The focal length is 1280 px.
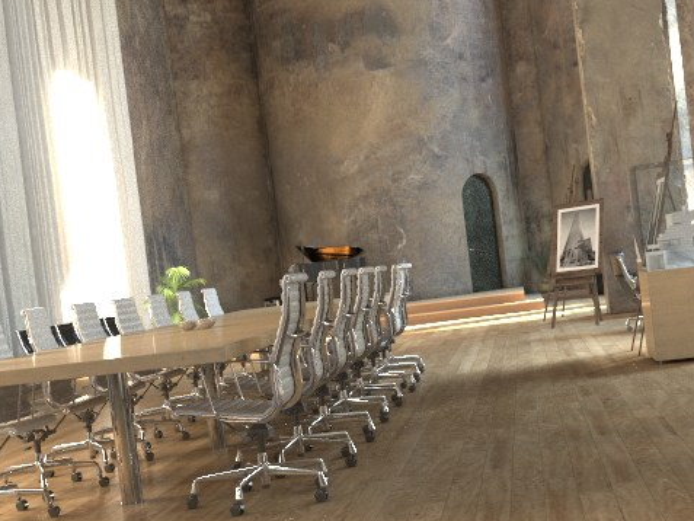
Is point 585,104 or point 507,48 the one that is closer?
point 585,104

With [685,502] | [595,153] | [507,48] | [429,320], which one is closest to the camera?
[685,502]

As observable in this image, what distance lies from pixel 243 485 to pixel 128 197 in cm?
1581

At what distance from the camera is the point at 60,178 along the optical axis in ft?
58.4

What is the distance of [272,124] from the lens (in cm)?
2634

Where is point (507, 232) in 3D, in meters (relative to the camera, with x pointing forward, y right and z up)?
(25.65, 3.10, 0.53)

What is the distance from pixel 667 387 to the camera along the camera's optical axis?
8.57 m

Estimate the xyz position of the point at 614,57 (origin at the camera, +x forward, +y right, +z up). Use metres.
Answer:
(17.92, 3.57, 2.71)

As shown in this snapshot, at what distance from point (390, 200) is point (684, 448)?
18.9 meters

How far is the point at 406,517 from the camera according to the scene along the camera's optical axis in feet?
16.7

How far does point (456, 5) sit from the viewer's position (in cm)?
2526

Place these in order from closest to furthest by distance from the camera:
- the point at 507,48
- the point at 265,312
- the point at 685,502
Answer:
the point at 685,502 → the point at 265,312 → the point at 507,48

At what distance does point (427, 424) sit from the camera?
26.4 feet

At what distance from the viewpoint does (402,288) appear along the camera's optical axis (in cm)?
1131

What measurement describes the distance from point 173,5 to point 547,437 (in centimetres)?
2024

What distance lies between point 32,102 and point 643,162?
326 inches

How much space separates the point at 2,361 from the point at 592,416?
133 inches

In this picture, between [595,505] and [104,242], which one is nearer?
[595,505]

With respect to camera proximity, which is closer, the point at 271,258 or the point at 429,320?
the point at 429,320

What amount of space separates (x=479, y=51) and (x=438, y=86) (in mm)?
1235

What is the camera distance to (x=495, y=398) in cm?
911

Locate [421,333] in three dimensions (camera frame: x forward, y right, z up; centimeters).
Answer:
(1880, 106, -108)

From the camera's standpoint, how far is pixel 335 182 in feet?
82.4
